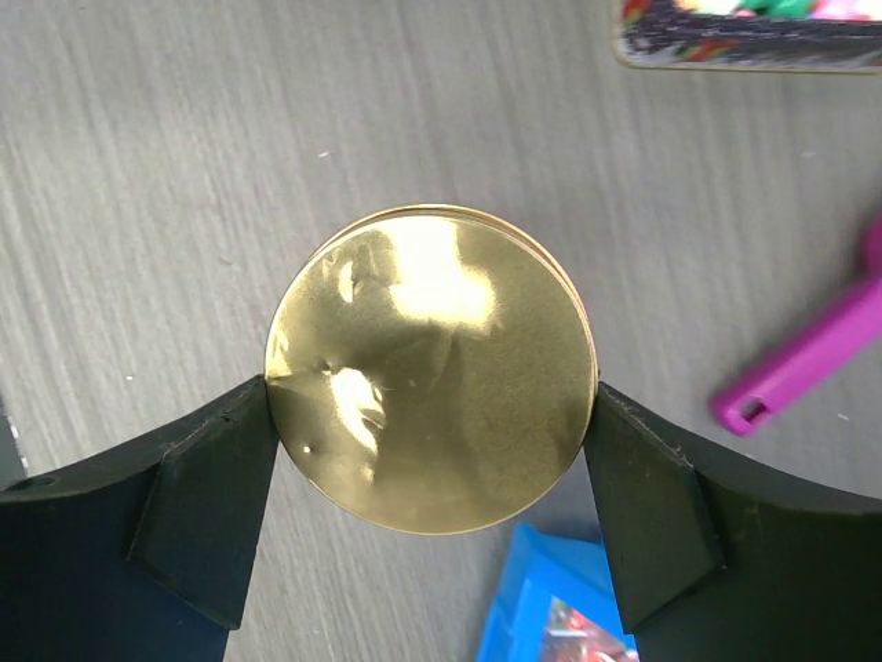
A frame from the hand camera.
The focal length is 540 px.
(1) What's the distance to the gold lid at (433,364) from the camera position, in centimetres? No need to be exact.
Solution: about 13 centimetres
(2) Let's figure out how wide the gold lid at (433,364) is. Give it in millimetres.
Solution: about 79 millimetres
